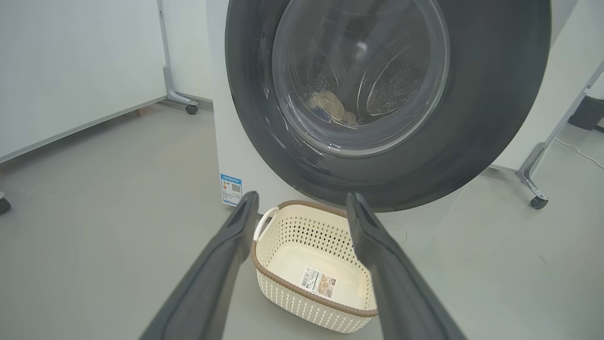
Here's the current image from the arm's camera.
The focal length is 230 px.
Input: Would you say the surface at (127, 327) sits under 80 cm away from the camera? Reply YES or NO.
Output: YES
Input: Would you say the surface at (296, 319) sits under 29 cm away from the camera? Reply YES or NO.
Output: NO
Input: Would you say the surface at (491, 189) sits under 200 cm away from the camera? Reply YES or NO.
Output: YES
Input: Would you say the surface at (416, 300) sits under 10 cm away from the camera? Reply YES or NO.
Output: YES
